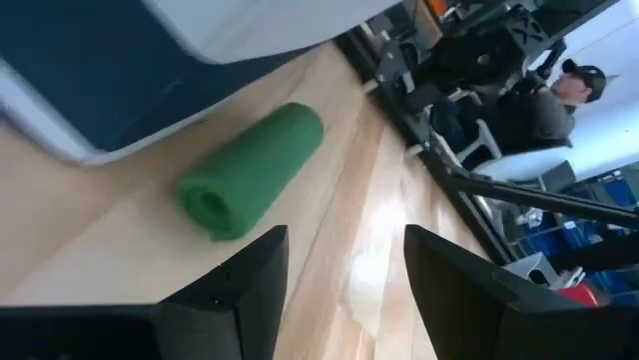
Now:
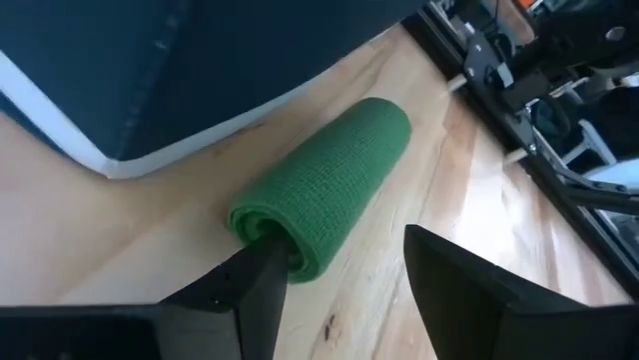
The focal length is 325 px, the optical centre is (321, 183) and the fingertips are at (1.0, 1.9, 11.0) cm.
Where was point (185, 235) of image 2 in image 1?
[143, 205]
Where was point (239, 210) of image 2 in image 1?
[185, 186]
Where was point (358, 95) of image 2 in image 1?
[283, 98]
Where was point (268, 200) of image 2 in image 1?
[208, 179]
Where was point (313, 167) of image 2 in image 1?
[244, 157]
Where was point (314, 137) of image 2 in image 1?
[245, 132]
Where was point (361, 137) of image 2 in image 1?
[283, 135]
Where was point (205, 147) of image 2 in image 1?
[160, 139]
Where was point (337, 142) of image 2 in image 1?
[264, 138]
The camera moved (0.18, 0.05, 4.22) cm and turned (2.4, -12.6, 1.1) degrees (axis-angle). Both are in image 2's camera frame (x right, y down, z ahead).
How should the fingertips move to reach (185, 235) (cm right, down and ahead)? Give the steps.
In image 1: (143, 205)
Lens distortion: small
With the camera's turn undone = (143, 205) rotated by (-2.4, 12.6, -1.1) degrees = (227, 219)
Parallax in x = 227 - 185 = 42 px
Pixels from centre = 227 - 321 = -94 px
Depth = (focal length * move right - pixels from centre * move ahead) / parallax = (325 * 0.18 - (-94) * 4.22) / 42 = (58.5 - (-396.68)) / 42 = 455.18 / 42 = 10.8 cm
Right of the camera = (x - centre x) * depth / focal length = (185 - 321) * 10.8 / 325 = -4.5 cm
Down from the camera = (y - centre y) * depth / focal length = (235 - 183) * 10.8 / 325 = 1.7 cm
Offset = (right, down, depth) - fingertips = (-4.5, 1.7, 10.8) - (1.0, 1.9, 11.0) = (-5.5, -0.2, -0.2) cm
Would the fingertips close on that exact spot? no
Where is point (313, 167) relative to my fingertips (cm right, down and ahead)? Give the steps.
In image 1: (244, 157)
Lens distortion: small
With the camera's turn undone = (244, 157) rotated by (-2.4, 12.6, -1.1) degrees = (317, 172)
Parallax in y = 172 - 167 = 5 px, too small to triangulate
Depth: about 11.6 cm
Right of the camera = (x - centre x) * depth / focal length = (313 - 321) * 11.6 / 325 = -0.3 cm
Down from the camera = (y - centre y) * depth / focal length = (167 - 183) * 11.6 / 325 = -0.6 cm
Offset = (right, down, depth) - fingertips = (-0.3, -0.6, 11.6) - (1.0, 1.9, 11.0) = (-1.3, -2.5, 0.6) cm
Would the fingertips close on that exact spot? no
